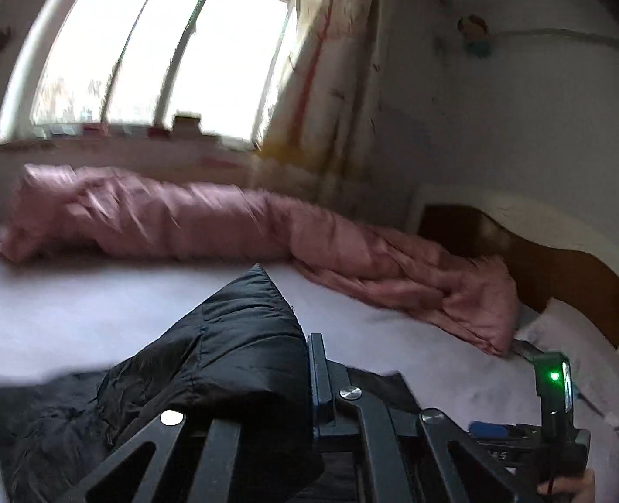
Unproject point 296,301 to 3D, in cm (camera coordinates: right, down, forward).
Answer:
(-3.1, 11.9, 63.0)

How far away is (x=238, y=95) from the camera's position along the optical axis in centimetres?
107.1

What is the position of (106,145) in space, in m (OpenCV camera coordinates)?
(-0.749, -0.416, 0.729)

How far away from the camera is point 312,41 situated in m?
0.862

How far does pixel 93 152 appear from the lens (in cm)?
70.7

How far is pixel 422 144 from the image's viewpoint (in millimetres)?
1446

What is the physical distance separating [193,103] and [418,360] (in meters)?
1.264

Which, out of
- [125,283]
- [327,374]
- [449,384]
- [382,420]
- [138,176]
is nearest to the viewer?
[382,420]

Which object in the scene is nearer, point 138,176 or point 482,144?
point 138,176

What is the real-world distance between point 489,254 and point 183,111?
1.561 m

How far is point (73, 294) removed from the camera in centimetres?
36.8

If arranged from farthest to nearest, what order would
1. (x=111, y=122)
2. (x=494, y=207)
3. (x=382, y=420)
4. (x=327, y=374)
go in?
1. (x=494, y=207)
2. (x=111, y=122)
3. (x=327, y=374)
4. (x=382, y=420)

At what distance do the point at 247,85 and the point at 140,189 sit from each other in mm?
771

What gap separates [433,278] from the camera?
0.779 m

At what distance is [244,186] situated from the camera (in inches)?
41.25

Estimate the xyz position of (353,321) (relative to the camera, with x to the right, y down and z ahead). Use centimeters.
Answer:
(10.4, 16.0, 59.9)

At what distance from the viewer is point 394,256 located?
0.808 m

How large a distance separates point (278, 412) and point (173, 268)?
64.7cm

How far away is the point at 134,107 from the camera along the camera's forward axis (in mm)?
858

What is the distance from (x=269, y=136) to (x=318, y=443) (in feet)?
3.450

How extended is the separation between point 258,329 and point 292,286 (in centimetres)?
60.7

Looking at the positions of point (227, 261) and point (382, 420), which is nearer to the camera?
point (382, 420)

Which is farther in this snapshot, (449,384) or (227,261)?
(227,261)
